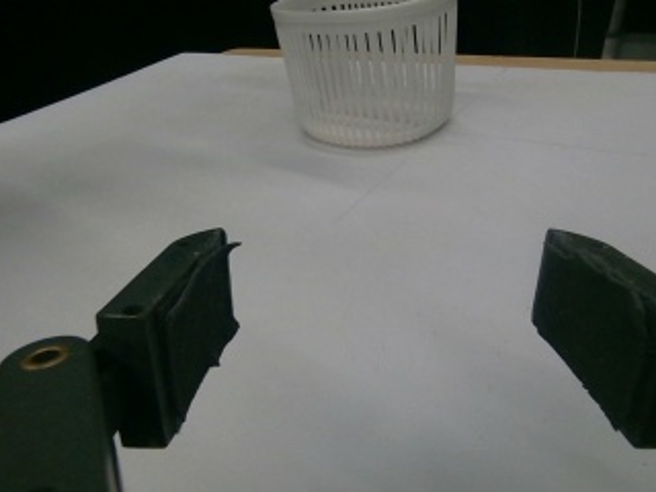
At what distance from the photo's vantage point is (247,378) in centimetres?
17.9

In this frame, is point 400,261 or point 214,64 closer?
point 400,261

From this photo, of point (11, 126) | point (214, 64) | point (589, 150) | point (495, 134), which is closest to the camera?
point (589, 150)

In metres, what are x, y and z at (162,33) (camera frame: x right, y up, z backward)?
(-0.322, 0.416, -0.885)

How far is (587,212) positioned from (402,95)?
0.461 ft

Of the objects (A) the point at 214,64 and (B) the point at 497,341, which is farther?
(A) the point at 214,64

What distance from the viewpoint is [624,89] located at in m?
0.338

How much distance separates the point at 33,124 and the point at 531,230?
20.83 inches

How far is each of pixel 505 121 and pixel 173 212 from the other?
0.803 feet

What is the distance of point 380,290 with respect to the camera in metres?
0.206

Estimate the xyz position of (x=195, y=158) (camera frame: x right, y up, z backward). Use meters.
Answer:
(-0.105, 0.070, -0.362)

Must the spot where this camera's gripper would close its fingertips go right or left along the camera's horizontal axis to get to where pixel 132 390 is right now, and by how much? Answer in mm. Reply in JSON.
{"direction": "left", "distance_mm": 44}

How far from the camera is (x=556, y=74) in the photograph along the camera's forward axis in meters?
0.387

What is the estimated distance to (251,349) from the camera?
19.1 cm

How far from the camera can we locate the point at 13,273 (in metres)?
0.270

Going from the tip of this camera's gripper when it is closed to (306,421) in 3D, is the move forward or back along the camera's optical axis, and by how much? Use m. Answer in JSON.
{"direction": "forward", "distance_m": 0.048}

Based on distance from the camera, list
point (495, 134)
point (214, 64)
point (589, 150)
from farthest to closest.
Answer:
point (214, 64), point (495, 134), point (589, 150)

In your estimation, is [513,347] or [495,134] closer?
[513,347]

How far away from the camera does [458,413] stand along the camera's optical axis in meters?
0.152

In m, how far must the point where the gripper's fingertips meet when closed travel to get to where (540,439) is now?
0.082

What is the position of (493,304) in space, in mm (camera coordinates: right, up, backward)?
(71, -25, -187)

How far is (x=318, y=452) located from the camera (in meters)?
0.150

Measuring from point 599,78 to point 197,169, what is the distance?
33.7 cm

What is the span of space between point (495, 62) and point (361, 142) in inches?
9.09

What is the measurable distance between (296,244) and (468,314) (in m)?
0.101

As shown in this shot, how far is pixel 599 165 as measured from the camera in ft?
0.841

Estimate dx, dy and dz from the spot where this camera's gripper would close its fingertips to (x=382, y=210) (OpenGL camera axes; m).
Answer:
(0.018, 0.027, -0.146)
